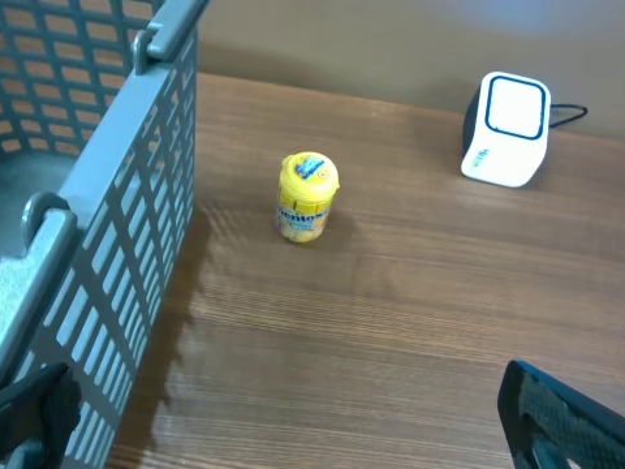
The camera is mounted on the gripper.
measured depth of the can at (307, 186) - 0.399 meters.
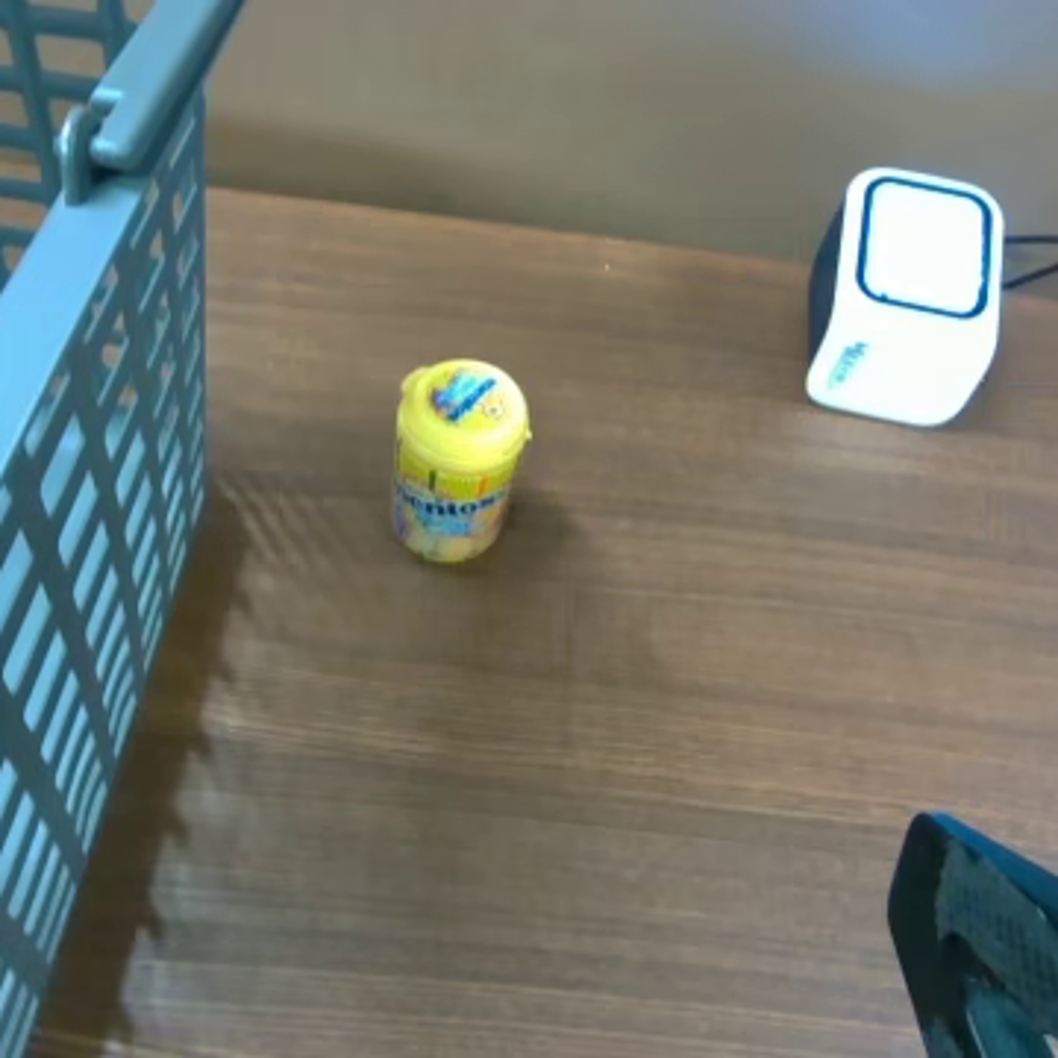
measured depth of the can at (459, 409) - 0.406 meters.
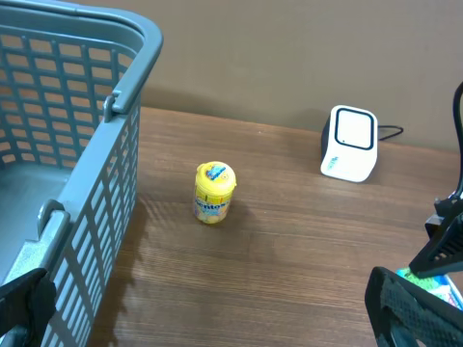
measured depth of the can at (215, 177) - 0.436 meters.
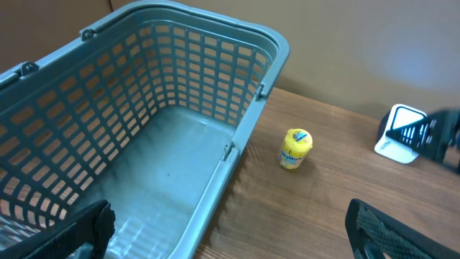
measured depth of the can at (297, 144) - 0.481 meters.
